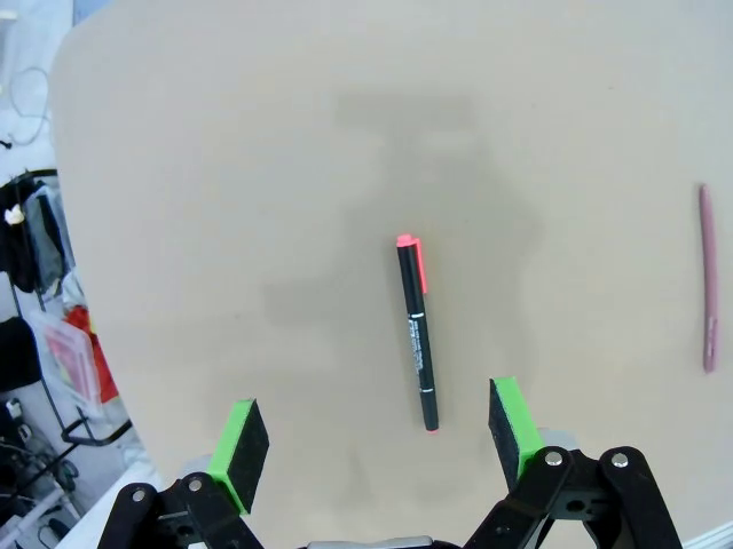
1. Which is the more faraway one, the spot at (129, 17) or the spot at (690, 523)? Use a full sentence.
Between the spot at (129, 17) and the spot at (690, 523), the one lying at greater depth is the spot at (690, 523).
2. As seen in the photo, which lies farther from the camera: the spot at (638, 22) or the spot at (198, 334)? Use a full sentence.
Out of the spot at (638, 22) and the spot at (198, 334), the one further from the camera is the spot at (198, 334).
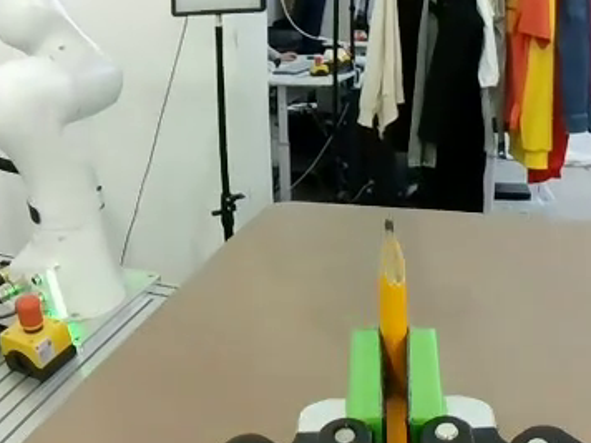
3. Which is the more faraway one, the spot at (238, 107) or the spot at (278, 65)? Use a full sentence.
Between the spot at (238, 107) and the spot at (278, 65), the one lying at greater depth is the spot at (278, 65).
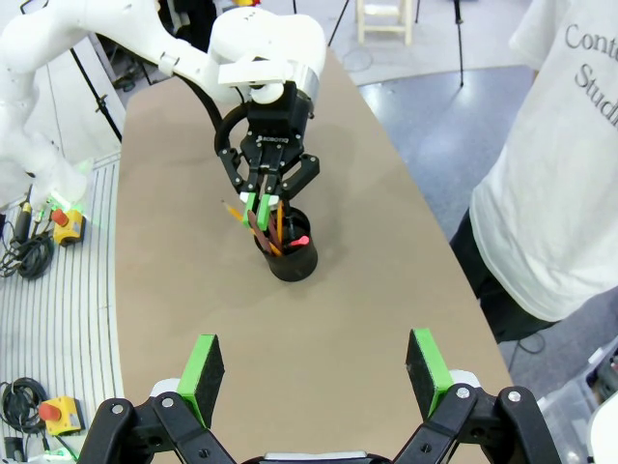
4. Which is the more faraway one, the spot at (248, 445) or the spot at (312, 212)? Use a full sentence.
Between the spot at (248, 445) and the spot at (312, 212), the one lying at greater depth is the spot at (312, 212).
